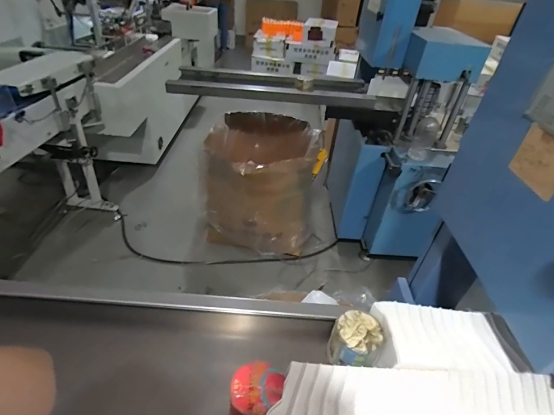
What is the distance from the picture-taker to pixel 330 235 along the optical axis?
2244 millimetres

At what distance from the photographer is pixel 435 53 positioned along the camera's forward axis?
4.532ft

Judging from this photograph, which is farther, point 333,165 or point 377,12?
point 333,165

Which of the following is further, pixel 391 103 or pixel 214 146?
pixel 214 146

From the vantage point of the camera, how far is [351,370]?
0.486 meters

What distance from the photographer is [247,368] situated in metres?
0.496

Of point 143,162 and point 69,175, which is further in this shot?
point 143,162

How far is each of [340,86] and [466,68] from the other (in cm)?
57.2

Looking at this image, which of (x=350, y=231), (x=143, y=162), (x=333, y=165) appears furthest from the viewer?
(x=143, y=162)

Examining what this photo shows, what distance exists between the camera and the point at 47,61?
1.870 metres

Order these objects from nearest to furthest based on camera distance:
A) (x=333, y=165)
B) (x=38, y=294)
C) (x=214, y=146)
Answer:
(x=38, y=294) < (x=214, y=146) < (x=333, y=165)

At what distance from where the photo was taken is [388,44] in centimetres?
152.0

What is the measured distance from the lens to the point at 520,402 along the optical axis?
1.565 feet

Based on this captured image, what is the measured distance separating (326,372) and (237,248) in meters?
1.476

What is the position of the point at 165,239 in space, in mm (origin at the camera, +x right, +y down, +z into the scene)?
(-726, 210, 2102)

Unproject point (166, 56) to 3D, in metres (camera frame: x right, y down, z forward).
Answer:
(-0.878, -1.204, 2.567)

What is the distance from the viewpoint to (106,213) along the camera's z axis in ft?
7.157

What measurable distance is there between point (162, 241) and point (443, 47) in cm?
185.5

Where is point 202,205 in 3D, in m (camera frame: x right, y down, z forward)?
(-0.473, -0.012, 2.034)

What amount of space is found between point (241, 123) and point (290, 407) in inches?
73.08

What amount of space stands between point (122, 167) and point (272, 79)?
5.111ft

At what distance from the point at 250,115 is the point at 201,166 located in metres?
0.534

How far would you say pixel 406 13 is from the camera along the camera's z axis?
1440 mm
